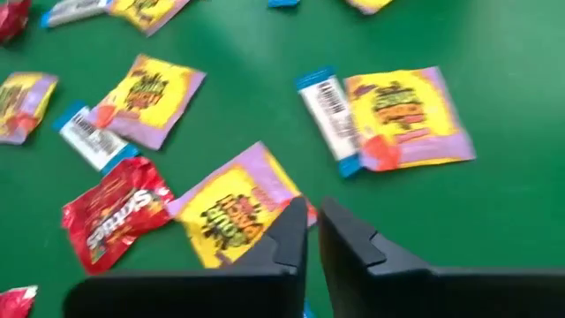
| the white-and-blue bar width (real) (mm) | 26 |
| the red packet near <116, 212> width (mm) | 80 |
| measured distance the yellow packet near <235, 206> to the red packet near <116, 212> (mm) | 90 |
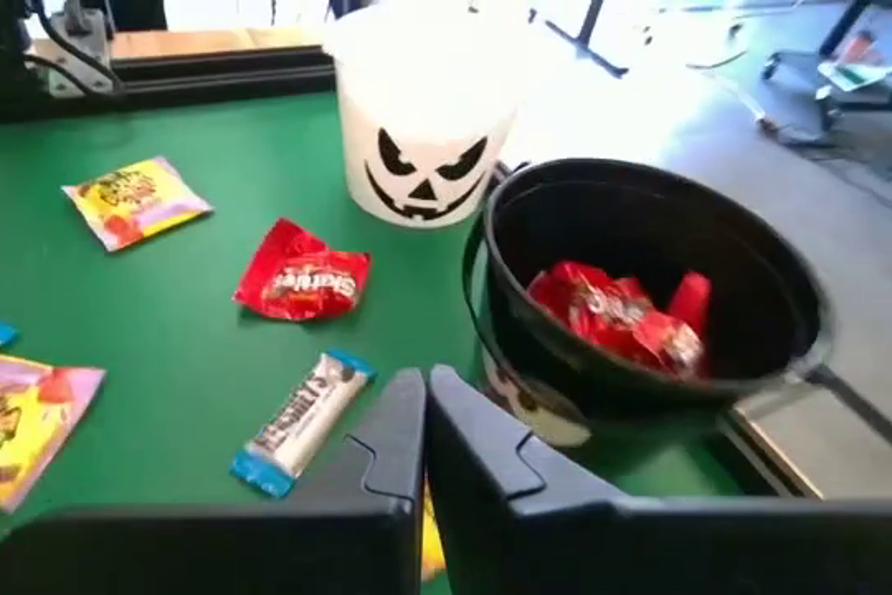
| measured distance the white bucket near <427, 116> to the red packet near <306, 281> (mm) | 129 |
